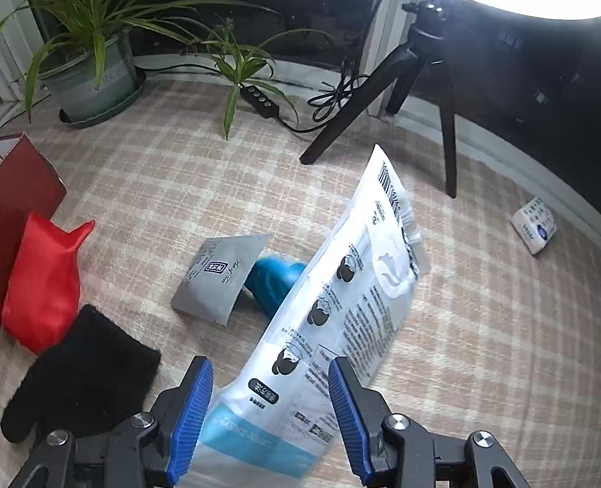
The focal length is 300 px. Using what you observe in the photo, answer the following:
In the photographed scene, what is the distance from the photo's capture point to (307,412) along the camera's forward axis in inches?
5.67

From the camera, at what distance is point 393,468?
0.057 m

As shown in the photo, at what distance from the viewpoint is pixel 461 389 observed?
8.08 inches

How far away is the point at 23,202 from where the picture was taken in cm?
20.2

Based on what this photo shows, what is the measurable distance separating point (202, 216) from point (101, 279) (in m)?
0.110

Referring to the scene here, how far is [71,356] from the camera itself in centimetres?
15.4

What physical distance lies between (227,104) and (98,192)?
173 millimetres

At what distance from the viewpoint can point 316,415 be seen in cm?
14.9

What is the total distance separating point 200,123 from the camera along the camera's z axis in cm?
33.1

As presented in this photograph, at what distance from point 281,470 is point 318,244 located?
179 millimetres

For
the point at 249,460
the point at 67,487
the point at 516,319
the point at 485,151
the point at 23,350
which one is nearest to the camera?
the point at 67,487

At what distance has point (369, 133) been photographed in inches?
13.60

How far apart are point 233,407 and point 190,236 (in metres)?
0.171

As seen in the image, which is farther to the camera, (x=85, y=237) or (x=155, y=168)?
(x=155, y=168)

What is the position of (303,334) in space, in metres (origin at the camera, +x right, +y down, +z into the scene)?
(0.002, 0.043, 0.139)

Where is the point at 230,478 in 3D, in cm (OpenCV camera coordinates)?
(-3.4, 12.0, 11.6)

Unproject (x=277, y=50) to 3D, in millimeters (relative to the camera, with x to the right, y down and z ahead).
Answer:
(-24, -286, 370)

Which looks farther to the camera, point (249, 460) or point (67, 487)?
point (249, 460)

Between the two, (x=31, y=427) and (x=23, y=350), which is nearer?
(x=31, y=427)

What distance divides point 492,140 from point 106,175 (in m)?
0.513

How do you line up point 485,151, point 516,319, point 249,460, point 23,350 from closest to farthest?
point 249,460 → point 23,350 → point 516,319 → point 485,151

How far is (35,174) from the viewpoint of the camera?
0.689 feet

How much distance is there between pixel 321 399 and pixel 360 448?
3.59 inches
